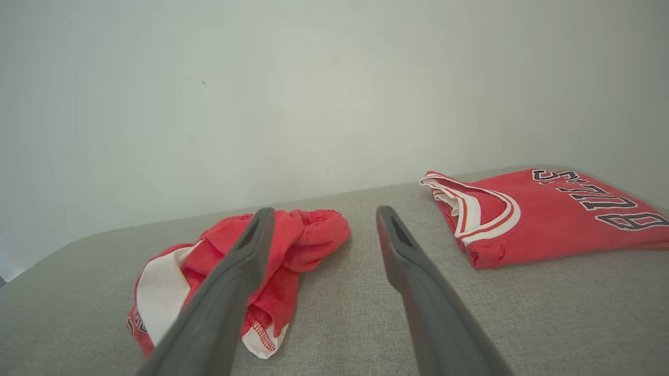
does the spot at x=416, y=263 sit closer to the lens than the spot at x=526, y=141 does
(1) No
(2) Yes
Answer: (2)
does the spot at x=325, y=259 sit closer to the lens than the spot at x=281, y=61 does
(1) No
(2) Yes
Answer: (2)
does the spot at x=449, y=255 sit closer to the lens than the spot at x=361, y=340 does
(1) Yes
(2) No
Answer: (2)
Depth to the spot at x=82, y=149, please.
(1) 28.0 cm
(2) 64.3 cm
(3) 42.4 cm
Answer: (2)
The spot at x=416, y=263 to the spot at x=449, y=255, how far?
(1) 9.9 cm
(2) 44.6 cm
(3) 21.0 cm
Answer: (3)
